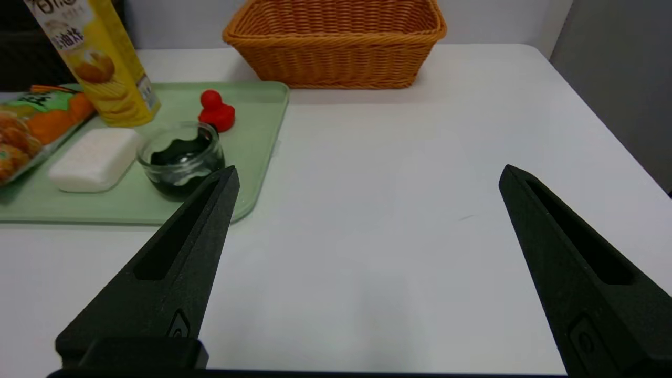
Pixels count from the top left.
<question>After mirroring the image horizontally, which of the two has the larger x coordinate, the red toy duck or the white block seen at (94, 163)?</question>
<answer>the white block</answer>
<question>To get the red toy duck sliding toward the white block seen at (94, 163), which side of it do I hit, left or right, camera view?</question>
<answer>right</answer>
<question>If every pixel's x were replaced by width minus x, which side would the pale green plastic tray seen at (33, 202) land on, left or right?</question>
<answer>right</answer>
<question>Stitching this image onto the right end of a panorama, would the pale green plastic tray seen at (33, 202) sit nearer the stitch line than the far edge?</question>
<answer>yes</answer>
